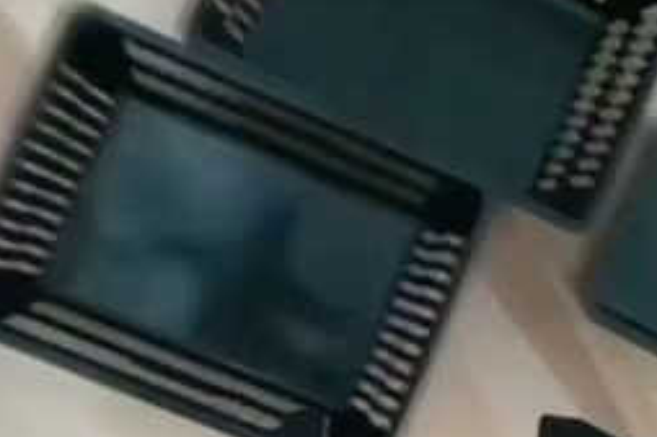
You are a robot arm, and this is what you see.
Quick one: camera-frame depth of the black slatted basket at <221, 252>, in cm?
around 33.1 cm
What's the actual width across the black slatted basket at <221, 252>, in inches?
around 6.1 in
